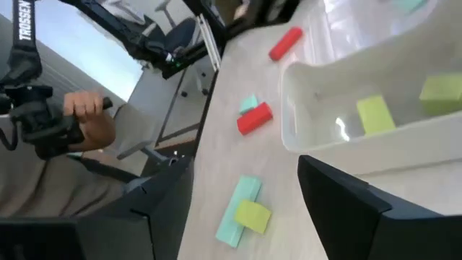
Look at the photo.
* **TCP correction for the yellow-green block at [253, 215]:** Right: 1.8 centimetres, down: 14.0 centimetres
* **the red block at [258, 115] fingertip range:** 28.7 centimetres
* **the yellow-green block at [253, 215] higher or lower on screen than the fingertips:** Lower
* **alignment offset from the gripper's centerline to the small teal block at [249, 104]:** Right: 2.5 centimetres, down: 5.3 centimetres
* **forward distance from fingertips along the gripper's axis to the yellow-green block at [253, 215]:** 12.9 centimetres
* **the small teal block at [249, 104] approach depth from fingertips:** 31.2 centimetres
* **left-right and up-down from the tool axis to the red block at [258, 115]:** Right: 3.8 centimetres, down: 6.3 centimetres
